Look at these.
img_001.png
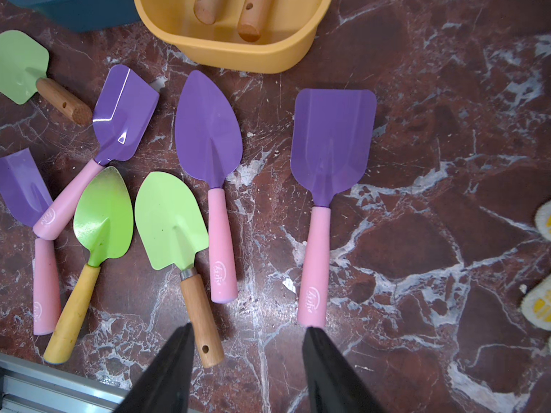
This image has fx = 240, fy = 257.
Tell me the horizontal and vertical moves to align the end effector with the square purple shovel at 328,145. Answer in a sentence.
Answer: 2.9 in right and 1.1 in up should do it.
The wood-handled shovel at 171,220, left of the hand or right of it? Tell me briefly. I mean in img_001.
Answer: Left!
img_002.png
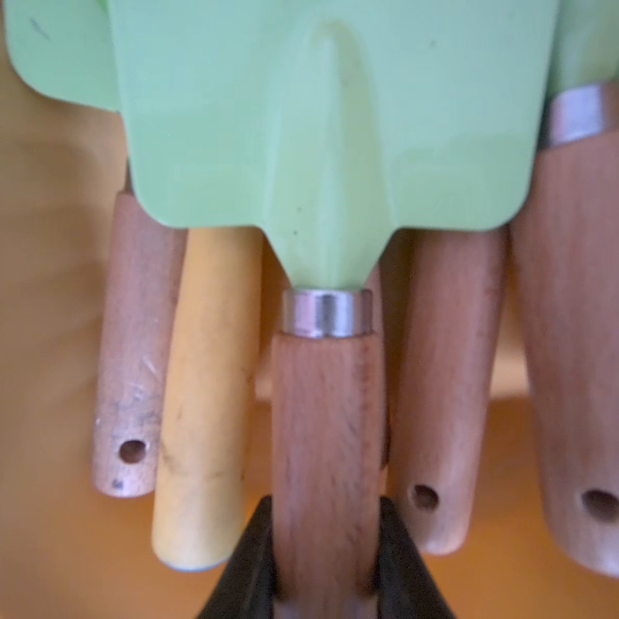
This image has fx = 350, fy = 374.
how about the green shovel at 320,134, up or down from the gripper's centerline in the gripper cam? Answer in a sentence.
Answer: Move up in the image.
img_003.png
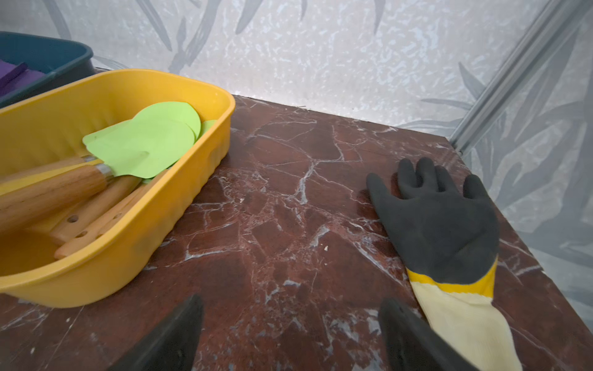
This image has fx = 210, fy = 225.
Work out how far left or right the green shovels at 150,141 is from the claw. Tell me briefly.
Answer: For the green shovels at 150,141: 6.3 in left.
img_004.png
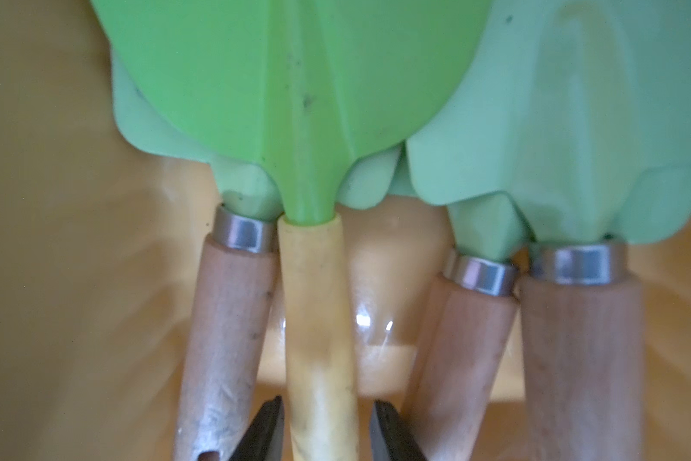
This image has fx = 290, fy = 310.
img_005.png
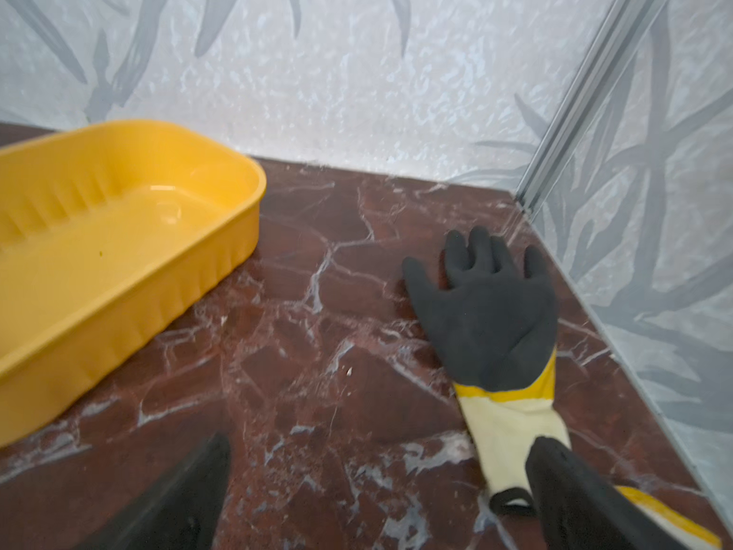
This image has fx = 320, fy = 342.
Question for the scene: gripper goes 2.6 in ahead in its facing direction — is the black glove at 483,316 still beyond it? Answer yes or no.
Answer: Yes.
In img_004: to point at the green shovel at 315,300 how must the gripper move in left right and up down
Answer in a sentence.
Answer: Correction is 0.1 in left and 1.7 in up.
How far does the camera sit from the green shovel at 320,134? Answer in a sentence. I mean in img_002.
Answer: I'd estimate 2.5 in.
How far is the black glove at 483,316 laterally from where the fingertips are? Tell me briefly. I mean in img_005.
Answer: About 3.3 in right.
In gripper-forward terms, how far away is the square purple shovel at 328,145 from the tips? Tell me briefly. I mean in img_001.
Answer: Around 6.4 in forward.
